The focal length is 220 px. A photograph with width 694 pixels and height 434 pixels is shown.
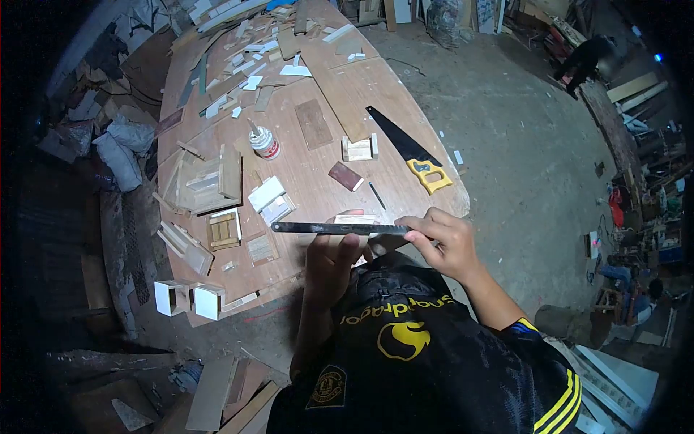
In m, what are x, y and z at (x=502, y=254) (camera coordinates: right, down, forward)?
(1.148, 0.239, 1.503)

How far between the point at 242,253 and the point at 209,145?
51.8 centimetres

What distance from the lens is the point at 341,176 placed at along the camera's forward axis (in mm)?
711

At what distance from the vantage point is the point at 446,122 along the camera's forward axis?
1.575 meters

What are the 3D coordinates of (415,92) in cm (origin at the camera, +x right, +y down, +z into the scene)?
(47.5, -110.7, 158.3)

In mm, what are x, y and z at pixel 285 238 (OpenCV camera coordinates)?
(-245, 47, 710)

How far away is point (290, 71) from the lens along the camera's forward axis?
2.601 feet

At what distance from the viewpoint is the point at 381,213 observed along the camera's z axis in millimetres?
723

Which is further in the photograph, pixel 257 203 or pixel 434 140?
pixel 434 140

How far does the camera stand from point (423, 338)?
269mm

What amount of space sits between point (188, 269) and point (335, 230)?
0.738 meters

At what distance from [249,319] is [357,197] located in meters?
1.244

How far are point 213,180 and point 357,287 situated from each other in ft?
2.010

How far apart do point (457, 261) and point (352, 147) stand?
578 mm

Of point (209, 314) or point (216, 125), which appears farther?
point (216, 125)

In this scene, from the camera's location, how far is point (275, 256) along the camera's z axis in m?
0.681

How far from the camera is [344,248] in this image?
26.1cm

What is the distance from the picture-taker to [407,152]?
74.4cm

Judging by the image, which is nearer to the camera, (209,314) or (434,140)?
(209,314)

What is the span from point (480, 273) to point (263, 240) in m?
0.635

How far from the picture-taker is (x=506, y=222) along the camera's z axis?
5.054 ft
